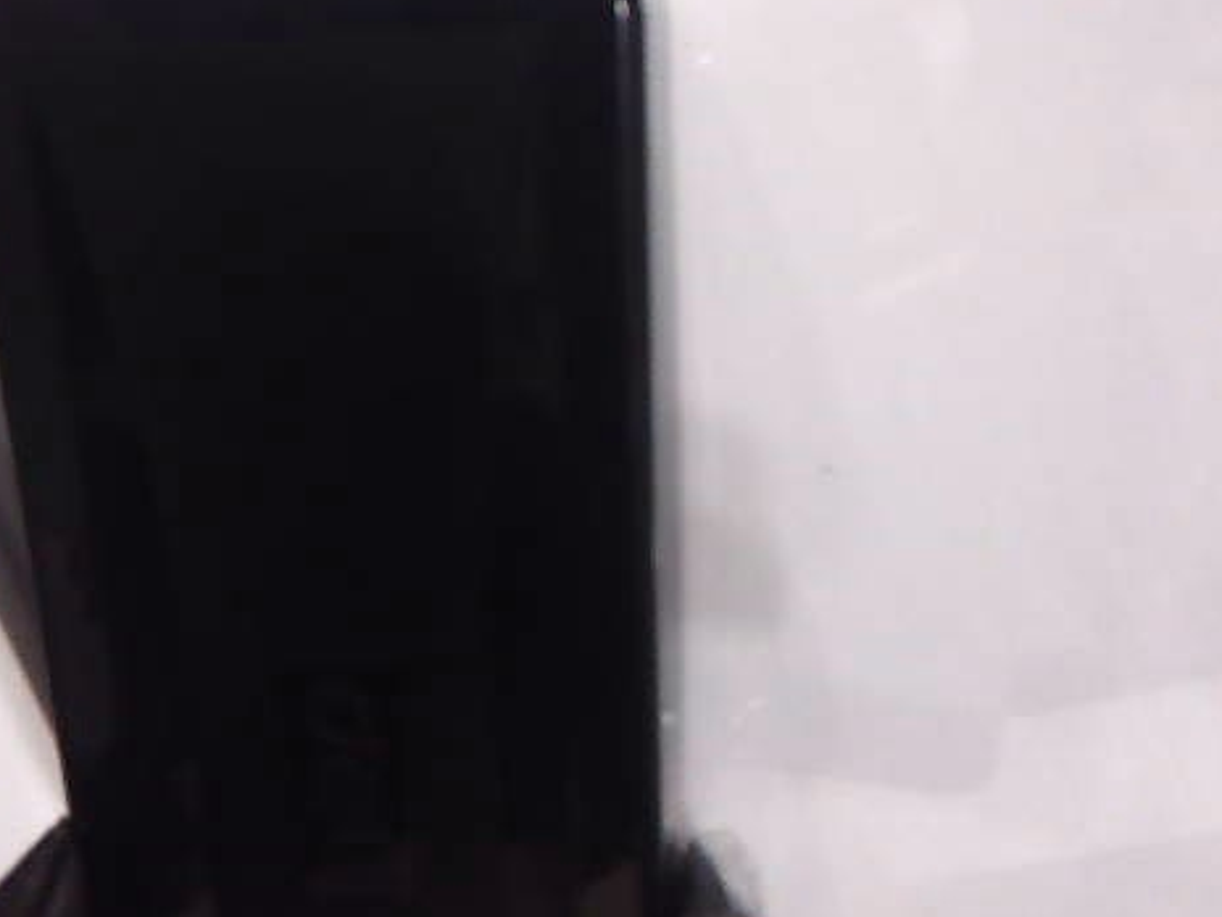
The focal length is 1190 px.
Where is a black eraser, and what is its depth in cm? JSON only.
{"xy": [330, 478], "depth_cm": 9.9}
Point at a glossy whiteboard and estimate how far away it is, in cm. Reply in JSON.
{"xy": [1004, 243], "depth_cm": 9.9}
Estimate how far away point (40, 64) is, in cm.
9.3
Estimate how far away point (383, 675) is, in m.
0.102
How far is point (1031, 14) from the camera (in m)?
0.094
